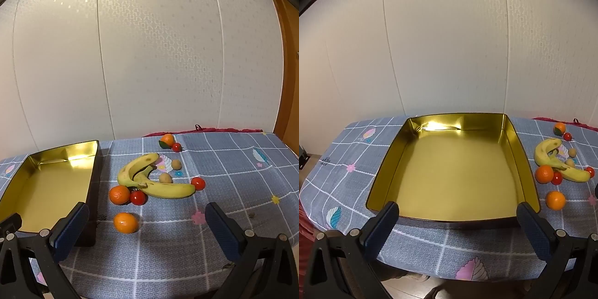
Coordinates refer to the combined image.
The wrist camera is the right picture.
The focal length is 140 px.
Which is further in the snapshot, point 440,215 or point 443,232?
point 440,215

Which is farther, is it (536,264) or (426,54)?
(426,54)

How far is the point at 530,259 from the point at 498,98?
0.463m

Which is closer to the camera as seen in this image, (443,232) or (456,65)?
(443,232)

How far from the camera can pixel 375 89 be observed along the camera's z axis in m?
0.508

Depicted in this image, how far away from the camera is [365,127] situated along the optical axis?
515 mm

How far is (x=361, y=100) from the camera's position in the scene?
55.5 cm

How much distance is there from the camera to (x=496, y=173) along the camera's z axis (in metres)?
0.277

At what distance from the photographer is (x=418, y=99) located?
51.6 centimetres

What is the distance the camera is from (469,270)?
0.488 ft

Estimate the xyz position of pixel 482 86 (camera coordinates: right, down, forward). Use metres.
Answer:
(0.109, -0.213, 0.432)

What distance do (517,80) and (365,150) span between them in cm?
53.4

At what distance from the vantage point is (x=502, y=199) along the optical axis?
232mm

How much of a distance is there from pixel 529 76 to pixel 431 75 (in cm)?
33.0

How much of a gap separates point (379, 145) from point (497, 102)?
1.358 ft

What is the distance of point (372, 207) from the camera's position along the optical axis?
20.4cm

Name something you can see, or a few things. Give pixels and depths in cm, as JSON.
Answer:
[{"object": "gold-lined tin tray", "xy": [513, 137], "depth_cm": 30.3}]

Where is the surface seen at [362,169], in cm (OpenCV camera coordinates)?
(-23.7, 5.0, 33.3)
